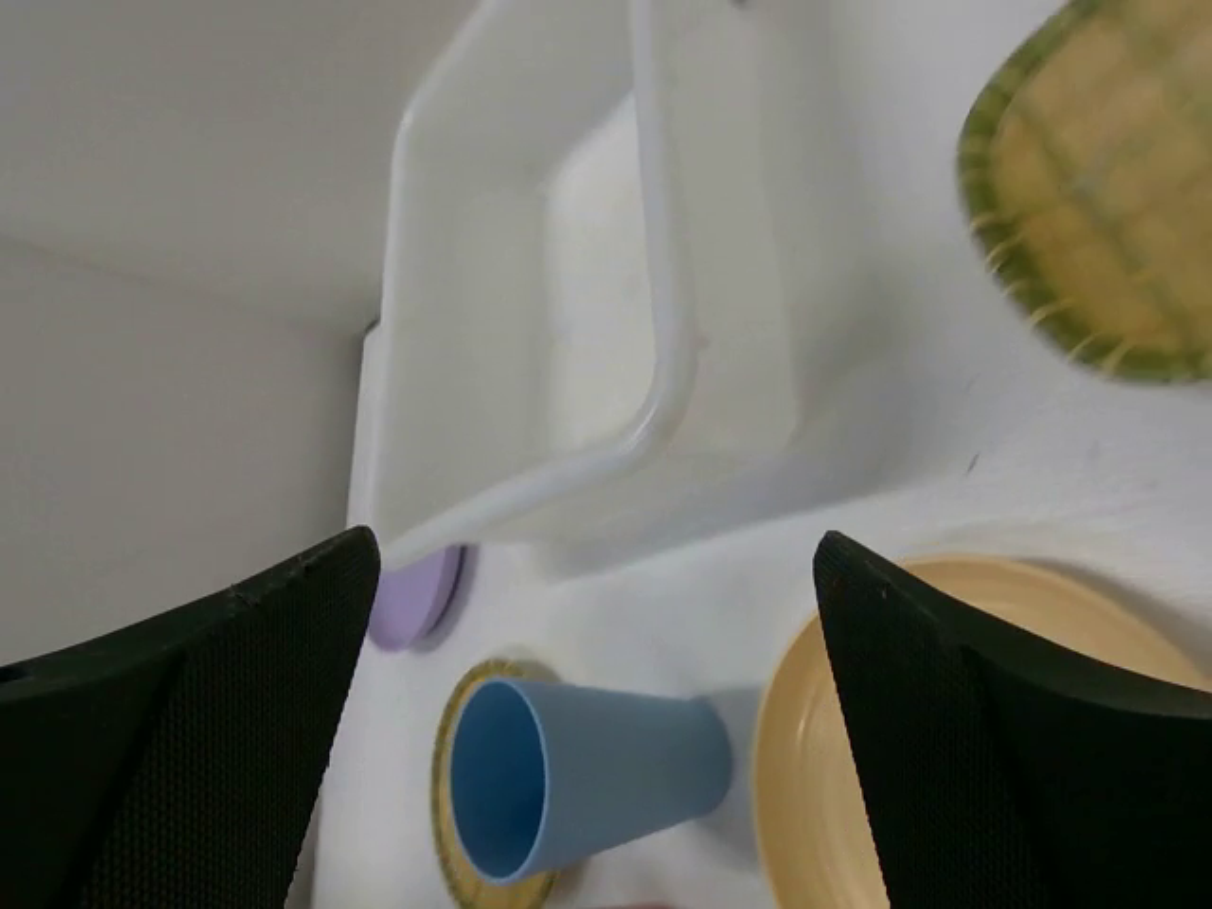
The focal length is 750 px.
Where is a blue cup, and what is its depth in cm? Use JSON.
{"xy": [565, 771], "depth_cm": 31.1}
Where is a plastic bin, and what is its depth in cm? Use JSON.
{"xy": [588, 313], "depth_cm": 56.4}
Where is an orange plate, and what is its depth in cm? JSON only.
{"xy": [815, 837], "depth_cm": 33.0}
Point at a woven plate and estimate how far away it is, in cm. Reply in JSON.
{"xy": [1087, 133], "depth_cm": 28.8}
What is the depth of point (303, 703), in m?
0.116
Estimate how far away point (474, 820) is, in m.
0.351
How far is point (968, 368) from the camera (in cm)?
32.5
